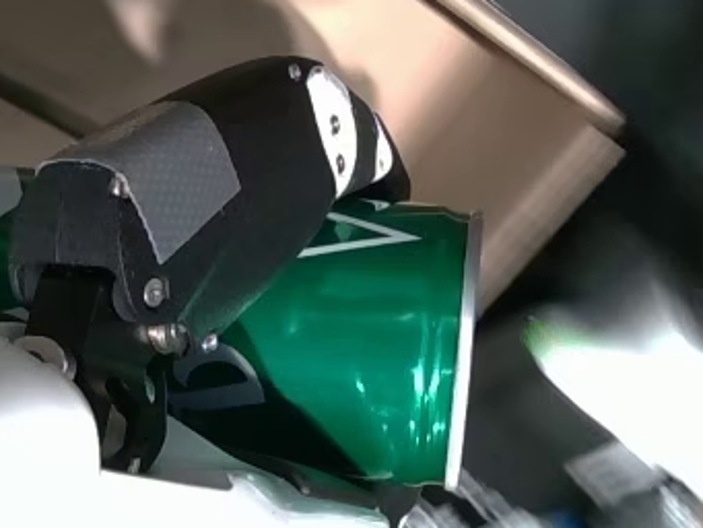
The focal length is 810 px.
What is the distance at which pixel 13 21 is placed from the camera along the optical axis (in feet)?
0.859

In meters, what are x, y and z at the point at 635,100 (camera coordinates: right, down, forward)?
(0.113, -0.066, 0.328)

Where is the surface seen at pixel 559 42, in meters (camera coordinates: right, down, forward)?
(0.078, -0.084, 0.307)

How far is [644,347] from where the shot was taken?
267mm

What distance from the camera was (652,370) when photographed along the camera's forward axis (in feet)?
0.885

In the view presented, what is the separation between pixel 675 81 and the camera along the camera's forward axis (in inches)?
12.82

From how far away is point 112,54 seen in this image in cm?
27.4

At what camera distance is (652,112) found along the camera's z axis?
1.090ft

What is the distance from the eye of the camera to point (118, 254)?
3.77 inches

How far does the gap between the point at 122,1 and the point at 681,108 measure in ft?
0.729

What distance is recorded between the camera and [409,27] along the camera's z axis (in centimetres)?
28.9

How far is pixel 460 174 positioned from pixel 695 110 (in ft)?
0.349

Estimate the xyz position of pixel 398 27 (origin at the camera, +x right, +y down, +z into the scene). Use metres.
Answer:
(0.017, -0.084, 0.288)

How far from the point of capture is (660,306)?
0.264 meters
